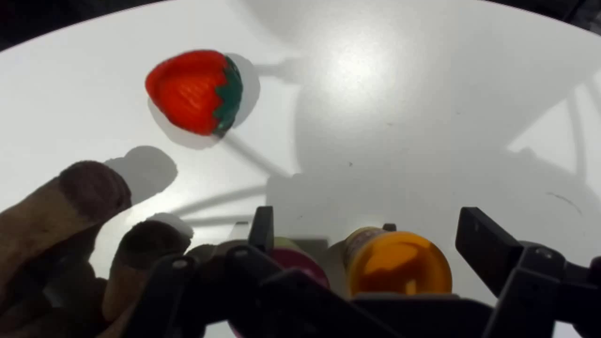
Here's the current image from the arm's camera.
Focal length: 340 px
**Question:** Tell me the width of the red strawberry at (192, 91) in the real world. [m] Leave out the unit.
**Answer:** 0.048

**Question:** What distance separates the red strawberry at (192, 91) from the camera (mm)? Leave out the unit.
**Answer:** 174

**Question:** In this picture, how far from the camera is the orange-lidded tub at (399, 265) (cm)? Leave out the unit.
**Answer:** 16.4

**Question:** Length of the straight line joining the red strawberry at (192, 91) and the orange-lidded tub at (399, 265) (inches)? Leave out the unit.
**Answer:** 5.2

